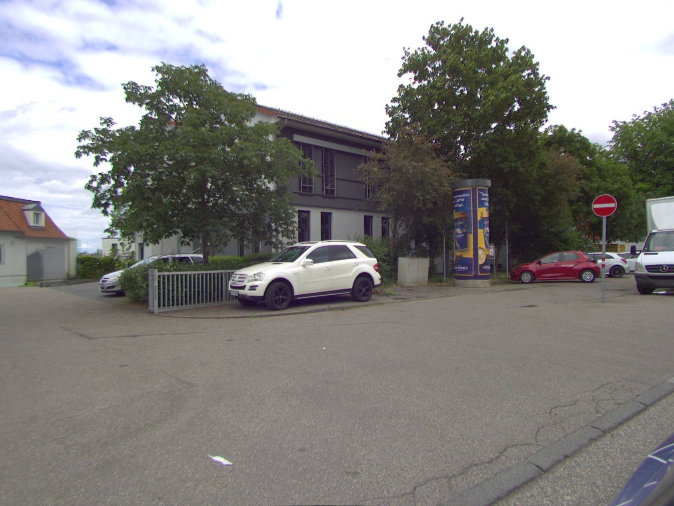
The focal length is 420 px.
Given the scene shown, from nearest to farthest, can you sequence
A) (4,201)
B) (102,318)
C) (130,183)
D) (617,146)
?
(102,318), (130,183), (4,201), (617,146)

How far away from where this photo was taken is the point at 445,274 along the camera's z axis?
2388 cm

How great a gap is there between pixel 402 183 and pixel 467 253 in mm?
3735

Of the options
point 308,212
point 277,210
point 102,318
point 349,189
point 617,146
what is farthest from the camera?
point 617,146

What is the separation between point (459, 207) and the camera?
16954mm

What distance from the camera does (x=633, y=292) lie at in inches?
578

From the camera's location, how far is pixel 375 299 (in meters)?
12.8

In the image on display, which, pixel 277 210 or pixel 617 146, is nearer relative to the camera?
pixel 277 210

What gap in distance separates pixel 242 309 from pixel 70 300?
7.77 meters

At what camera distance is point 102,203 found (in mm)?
11914

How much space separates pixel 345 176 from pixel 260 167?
33.6 feet

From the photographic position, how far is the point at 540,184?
75.9 ft

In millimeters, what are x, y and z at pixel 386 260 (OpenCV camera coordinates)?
(2306, 349, 19519)

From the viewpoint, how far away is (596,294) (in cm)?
1387

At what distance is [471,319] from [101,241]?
64.7m

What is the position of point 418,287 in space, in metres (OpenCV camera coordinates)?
(3.02, 1.23, 15.64)

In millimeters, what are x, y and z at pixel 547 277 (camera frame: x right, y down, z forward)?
(10107, 1118, 20357)

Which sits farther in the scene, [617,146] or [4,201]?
[617,146]

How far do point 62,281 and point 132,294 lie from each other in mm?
12350

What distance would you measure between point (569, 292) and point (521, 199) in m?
10.2

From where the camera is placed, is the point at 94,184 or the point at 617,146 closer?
the point at 94,184

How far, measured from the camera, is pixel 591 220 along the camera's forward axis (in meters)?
35.4

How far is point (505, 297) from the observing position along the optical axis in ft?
42.8
